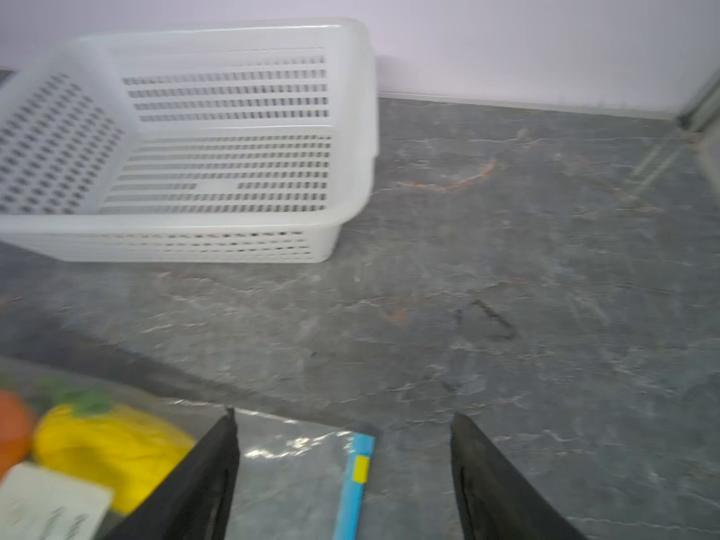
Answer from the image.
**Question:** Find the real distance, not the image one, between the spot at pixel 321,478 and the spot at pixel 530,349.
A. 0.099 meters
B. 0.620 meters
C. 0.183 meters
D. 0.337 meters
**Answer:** C

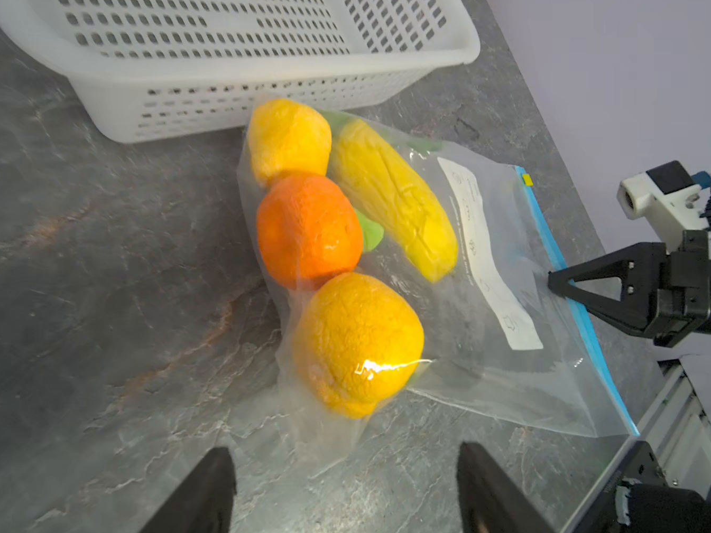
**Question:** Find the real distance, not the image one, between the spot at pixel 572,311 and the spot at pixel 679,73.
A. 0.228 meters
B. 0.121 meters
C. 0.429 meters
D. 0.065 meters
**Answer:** C

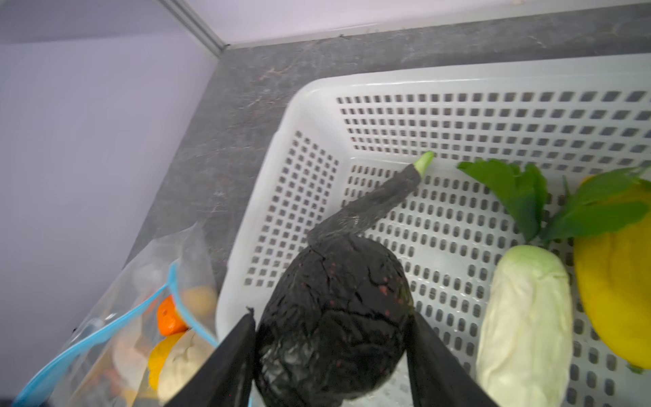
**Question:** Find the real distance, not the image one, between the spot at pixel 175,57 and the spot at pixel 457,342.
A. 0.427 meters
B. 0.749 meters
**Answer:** B

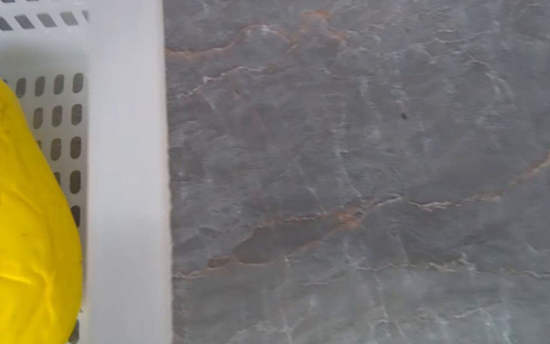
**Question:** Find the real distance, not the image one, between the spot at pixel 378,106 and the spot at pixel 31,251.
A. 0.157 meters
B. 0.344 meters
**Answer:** A

